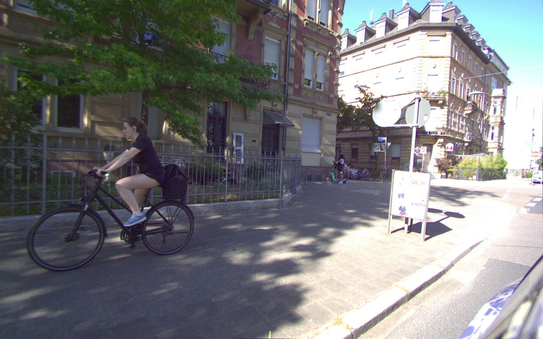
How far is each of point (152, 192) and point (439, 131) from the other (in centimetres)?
3235

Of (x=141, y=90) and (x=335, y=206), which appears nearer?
(x=141, y=90)

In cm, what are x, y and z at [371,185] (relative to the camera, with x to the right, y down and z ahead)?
(555, 100, 1503)

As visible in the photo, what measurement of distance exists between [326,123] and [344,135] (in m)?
22.1

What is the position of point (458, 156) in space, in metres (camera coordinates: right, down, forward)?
(21.60, -1.04, 31.85)

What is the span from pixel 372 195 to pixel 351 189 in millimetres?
1411

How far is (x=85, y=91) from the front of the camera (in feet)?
20.1

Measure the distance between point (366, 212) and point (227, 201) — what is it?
3.71 metres

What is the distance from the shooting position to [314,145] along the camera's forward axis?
1655 cm

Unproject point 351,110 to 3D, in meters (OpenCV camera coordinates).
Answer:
(6.92, -4.41, 23.18)

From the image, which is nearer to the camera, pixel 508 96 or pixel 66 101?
pixel 66 101

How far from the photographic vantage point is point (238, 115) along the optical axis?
43.6ft

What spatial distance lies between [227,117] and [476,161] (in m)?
27.2

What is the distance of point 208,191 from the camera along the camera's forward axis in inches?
297

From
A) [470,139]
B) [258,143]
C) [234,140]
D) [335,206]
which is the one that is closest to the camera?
[335,206]

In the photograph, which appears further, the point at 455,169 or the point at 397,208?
the point at 455,169

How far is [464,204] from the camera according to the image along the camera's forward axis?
10.2 meters

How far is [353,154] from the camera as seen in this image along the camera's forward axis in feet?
121

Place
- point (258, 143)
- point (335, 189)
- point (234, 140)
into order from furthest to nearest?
point (258, 143), point (234, 140), point (335, 189)

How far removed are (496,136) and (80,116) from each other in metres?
51.2

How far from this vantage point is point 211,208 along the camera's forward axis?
20.0 ft

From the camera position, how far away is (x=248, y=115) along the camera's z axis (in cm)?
1349

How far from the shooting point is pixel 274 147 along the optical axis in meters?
15.0
